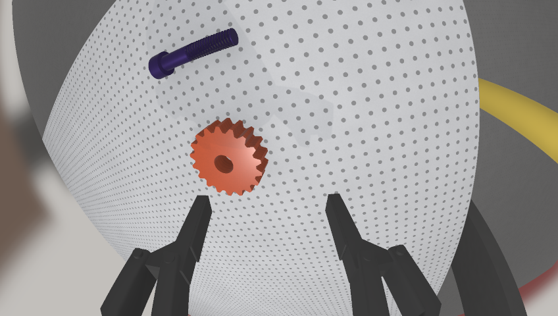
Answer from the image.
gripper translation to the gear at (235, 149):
Left by 0.9 in, up by 0.4 in, forward by 1.7 in.
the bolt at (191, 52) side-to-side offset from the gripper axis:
Left by 1.9 in.
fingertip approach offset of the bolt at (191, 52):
2.1 in.
